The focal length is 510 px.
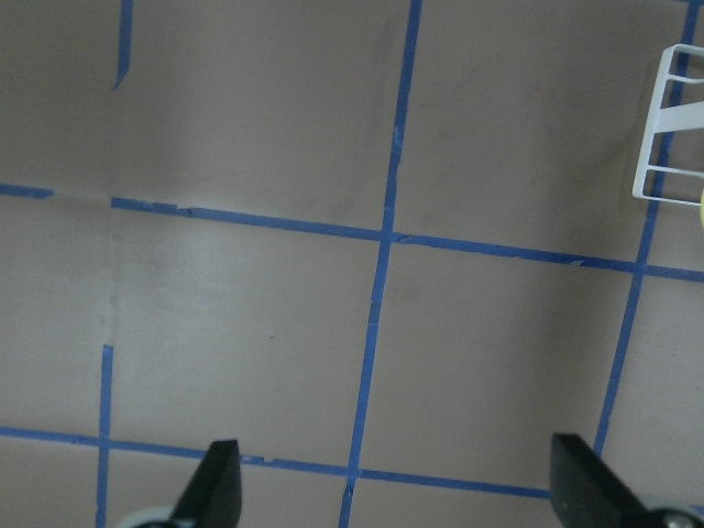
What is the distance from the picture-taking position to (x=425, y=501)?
0.52 m

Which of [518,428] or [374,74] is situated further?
[518,428]

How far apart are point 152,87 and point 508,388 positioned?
431mm

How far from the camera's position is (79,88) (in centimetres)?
44.7

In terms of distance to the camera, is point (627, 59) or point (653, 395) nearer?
point (627, 59)

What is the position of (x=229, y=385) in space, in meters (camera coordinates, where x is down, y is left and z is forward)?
(0.117, 0.121, 0.495)

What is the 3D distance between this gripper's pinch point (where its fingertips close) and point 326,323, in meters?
0.33

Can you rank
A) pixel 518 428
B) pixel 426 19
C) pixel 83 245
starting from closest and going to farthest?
pixel 426 19 → pixel 83 245 → pixel 518 428

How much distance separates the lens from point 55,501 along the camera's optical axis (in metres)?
0.52

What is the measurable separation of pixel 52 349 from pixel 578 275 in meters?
0.50

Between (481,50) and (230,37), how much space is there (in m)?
0.22

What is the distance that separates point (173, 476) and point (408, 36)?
1.552ft

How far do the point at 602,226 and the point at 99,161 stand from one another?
460mm

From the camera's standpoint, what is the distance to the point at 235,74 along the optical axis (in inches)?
17.56

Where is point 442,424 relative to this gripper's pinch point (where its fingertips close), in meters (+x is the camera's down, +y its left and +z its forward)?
(0.100, -0.075, 0.343)

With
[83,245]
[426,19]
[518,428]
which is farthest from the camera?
[518,428]

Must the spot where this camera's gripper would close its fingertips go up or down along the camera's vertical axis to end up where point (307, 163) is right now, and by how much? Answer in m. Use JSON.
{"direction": "up", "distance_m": 0.148}

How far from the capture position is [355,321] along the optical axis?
485 mm

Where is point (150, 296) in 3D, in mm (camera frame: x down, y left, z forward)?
(30, 191, 479)

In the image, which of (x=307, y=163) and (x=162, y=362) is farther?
(x=162, y=362)

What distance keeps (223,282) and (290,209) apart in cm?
9.3

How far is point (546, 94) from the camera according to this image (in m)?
0.45

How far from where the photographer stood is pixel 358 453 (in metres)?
0.51

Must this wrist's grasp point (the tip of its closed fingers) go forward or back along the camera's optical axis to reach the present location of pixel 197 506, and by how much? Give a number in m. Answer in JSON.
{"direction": "back", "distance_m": 0.049}

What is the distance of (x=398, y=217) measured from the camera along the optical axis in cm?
46.8

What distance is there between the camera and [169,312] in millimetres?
482

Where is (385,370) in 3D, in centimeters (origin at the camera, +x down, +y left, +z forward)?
(10.2, -3.0, 49.3)
